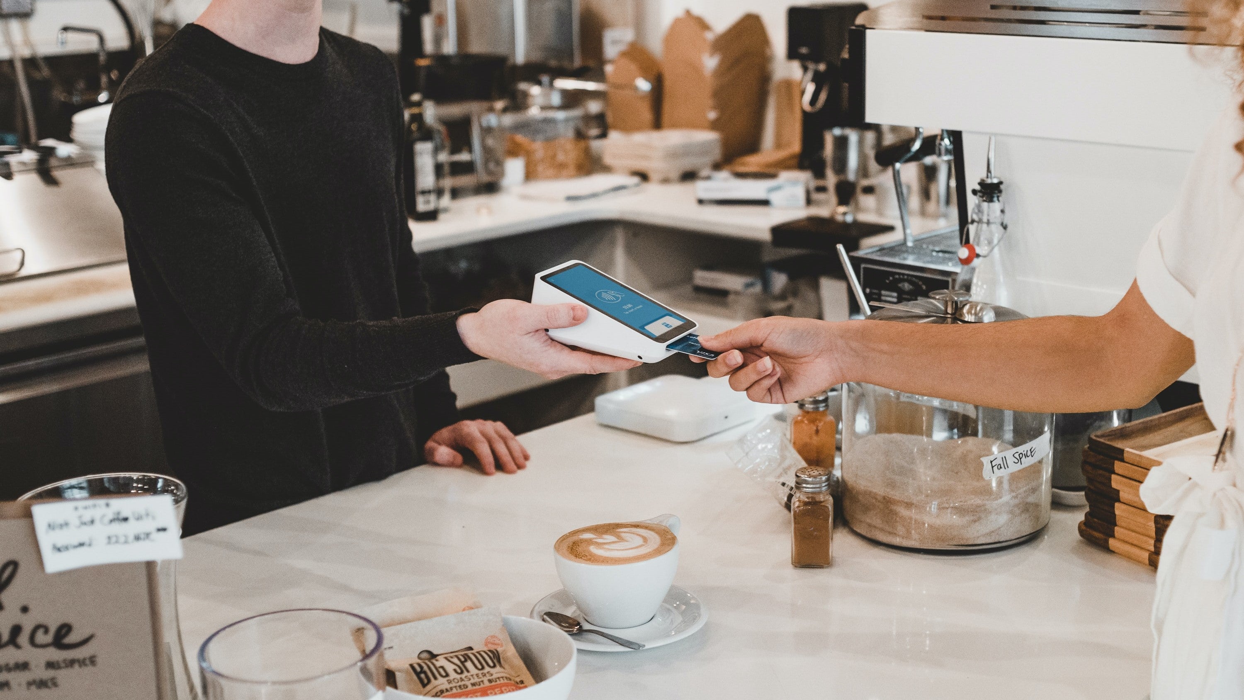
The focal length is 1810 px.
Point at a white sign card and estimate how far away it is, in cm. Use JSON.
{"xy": [106, 531], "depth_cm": 117.0}
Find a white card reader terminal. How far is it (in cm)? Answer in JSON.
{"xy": [615, 316], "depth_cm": 157.5}
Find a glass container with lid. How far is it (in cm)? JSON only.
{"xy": [942, 454], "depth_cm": 162.1}
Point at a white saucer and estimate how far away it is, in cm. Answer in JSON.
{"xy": [647, 634], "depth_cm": 147.4}
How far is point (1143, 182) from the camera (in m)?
1.787
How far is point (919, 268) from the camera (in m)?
2.190
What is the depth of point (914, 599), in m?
1.552
